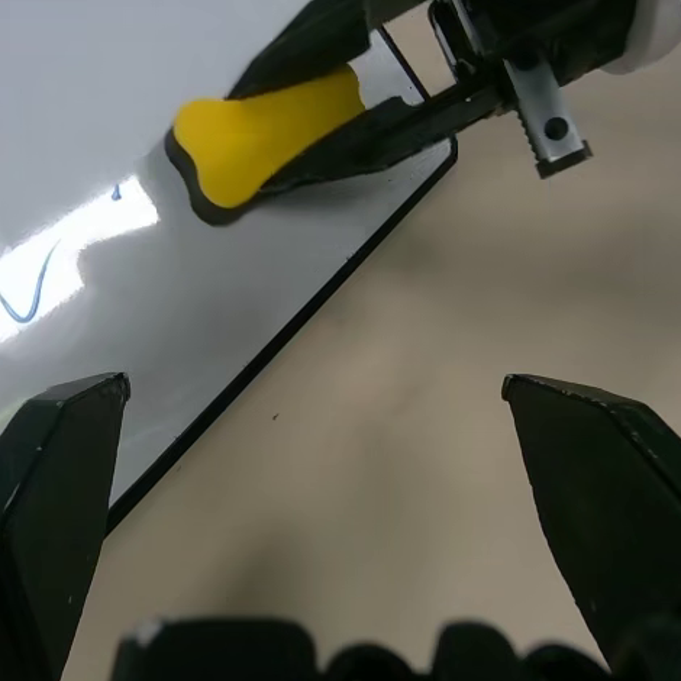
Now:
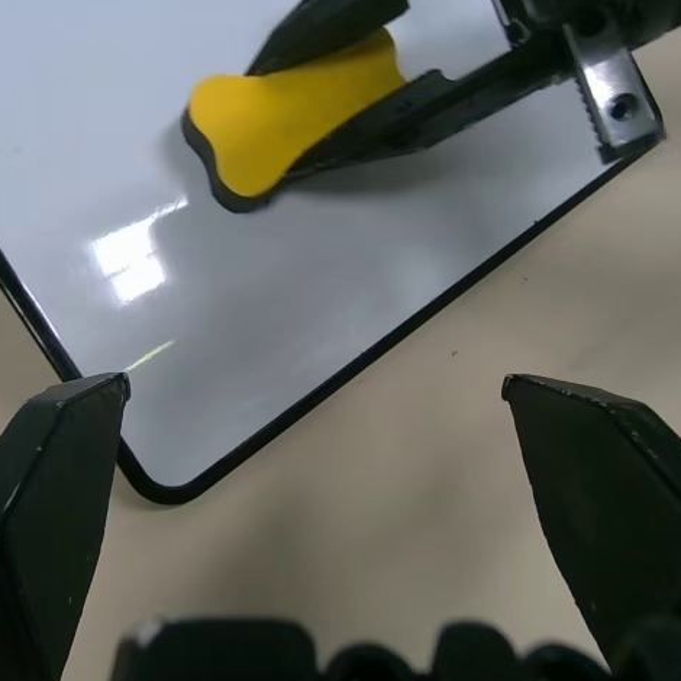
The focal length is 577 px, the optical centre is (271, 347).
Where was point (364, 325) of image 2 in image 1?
[173, 407]
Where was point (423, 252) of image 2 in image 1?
[231, 314]
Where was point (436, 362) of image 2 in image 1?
[258, 433]
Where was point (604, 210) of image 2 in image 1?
[414, 237]
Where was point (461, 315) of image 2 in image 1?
[280, 373]
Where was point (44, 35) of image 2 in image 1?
out of view
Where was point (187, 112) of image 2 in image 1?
moved
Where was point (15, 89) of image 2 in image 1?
out of view
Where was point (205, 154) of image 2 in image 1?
moved
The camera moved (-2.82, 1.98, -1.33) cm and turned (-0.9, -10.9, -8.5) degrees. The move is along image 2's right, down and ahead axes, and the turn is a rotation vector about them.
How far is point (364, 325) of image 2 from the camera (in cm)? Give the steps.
Match in image 1: (173, 407)
Lens distortion: small
With the camera's turn undone = (173, 407) rotated by (0.9, 10.9, 8.5) degrees = (276, 390)
Parallax in x = 276 - 364 = -88 px
Pixels from centre = 276 - 271 = 5 px
Depth = (focal length * move right - pixels from centre * move ahead) / parallax = (577 * (-2.82) - 5 * (-1.33)) / (-88) = (-1627.14 - (-6.65)) / (-88) = -1620.49 / (-88) = 18.4 cm
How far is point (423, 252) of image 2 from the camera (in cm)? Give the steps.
Match in image 1: (231, 314)
Lens distortion: small
With the camera's turn undone = (231, 314) rotated by (0.9, 10.9, 8.5) degrees = (347, 307)
Parallax in x = 347 - 423 = -76 px
Pixels from centre = 347 - 271 = 76 px
Depth = (focal length * move right - pixels from centre * move ahead) / parallax = (577 * (-2.82) - 76 * (-1.33)) / (-76) = (-1627.14 - (-101.08)) / (-76) = -1526.06 / (-76) = 20.1 cm
